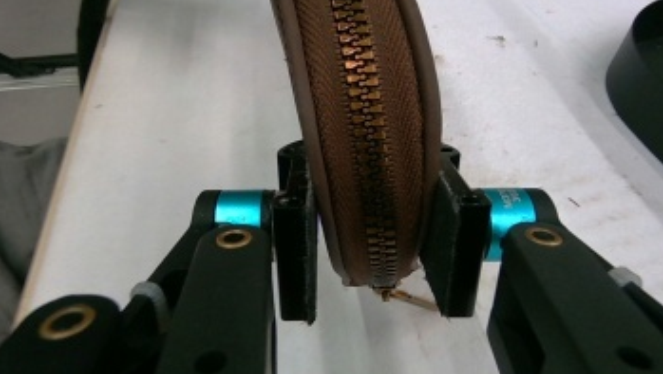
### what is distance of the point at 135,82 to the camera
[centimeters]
25.1 centimeters

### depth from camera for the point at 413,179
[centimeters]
9.0 centimeters

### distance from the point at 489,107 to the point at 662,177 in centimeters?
8.6 centimeters

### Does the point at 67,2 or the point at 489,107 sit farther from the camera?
the point at 67,2

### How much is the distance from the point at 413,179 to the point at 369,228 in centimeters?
1.5 centimeters

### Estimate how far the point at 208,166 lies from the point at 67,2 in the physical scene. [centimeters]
195.2 centimeters

